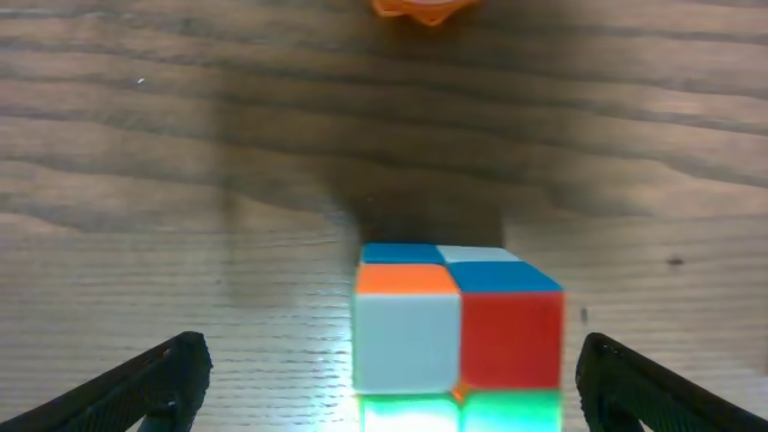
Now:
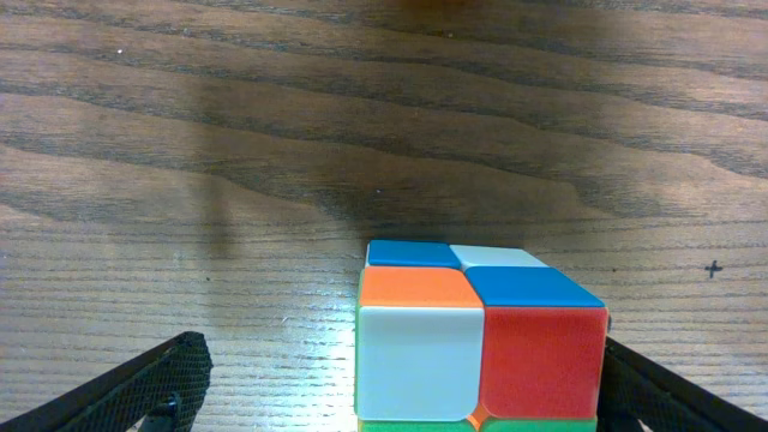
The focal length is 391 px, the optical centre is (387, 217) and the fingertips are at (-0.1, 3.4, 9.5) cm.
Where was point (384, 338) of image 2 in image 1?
[377, 323]
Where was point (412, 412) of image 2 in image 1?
[401, 385]
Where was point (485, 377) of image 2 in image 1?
[463, 353]
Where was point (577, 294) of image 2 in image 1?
[542, 282]
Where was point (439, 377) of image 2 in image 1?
[423, 354]
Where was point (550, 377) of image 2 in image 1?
[518, 352]
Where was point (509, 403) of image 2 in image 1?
[485, 376]
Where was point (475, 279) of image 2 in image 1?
[456, 272]
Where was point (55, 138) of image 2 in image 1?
[84, 158]
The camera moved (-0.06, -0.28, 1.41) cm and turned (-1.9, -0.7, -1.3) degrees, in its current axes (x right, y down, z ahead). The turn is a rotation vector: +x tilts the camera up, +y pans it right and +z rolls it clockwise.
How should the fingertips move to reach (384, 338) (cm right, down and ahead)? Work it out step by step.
Same point in image 1: (377, 323)
Lens distortion: small
Corrected for the turn = (377, 323) rotated by (1.9, 0.7, 1.3) degrees = (380, 309)
Parallax in y = 309 − 338 = -29 px
Pixels from centre = 309 − 217 = 92 px
Depth = (focal length × move down − pixels from centre × move ahead) / parallax = (391 × (-0.28) − 92 × 1.41) / (-29) = (-109.48 − 129.72) / (-29) = -239.2 / (-29) = 8.2 cm
Right of the camera = (x − centre x) × depth / focal length = (384 − 387) × 8.2 / 391 = -0.1 cm
Down from the camera = (y − centre y) × depth / focal length = (338 − 217) × 8.2 / 391 = 2.5 cm
Offset = (right, down, depth) − fingertips = (-0.1, 2.5, 8.2) − (-0.1, 3.4, 9.5) = (0.0, -0.9, -1.3) cm
If I closed now, would that point be between the fingertips? maybe
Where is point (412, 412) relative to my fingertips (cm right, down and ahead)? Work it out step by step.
Same point in image 1: (401, 385)
Lens distortion: small
Corrected for the turn = (401, 385) rotated by (1.9, 0.7, 1.3) degrees = (402, 370)
Parallax in y = 370 − 412 = -42 px
Pixels from centre = 370 − 217 = 153 px
Depth = (focal length × move down − pixels from centre × move ahead) / parallax = (391 × (-0.28) − 153 × 1.41) / (-42) = (-109.48 − 215.73) / (-42) = -325.21 / (-42) = 7.7 cm
Right of the camera = (x − centre x) × depth / focal length = (412 − 387) × 7.7 / 391 = 0.5 cm
Down from the camera = (y − centre y) × depth / focal length = (412 − 217) × 7.7 / 391 = 3.8 cm
Offset = (right, down, depth) − fingertips = (0.5, 3.8, 7.7) − (-0.1, 3.4, 9.5) = (0.6, 0.4, -1.8) cm
If I closed now, would that point be between the fingertips? yes
